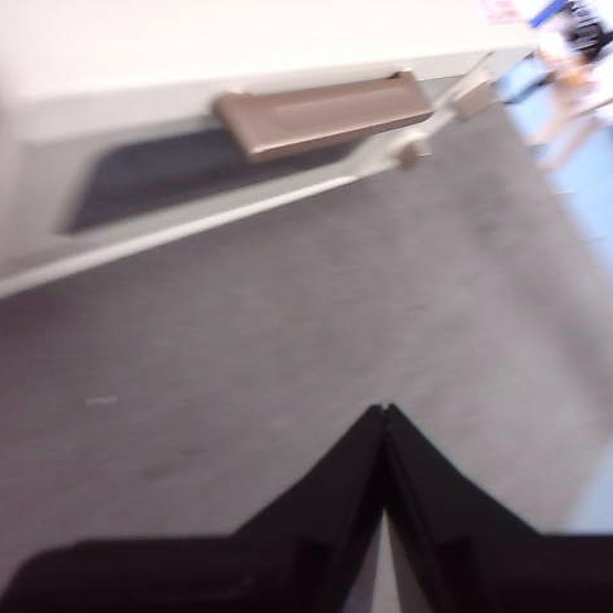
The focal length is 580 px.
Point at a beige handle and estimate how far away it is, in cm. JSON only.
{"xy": [275, 127], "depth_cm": 24.7}
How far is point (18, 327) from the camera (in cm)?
33.5
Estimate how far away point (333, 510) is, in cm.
8.5
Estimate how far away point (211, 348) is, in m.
0.402
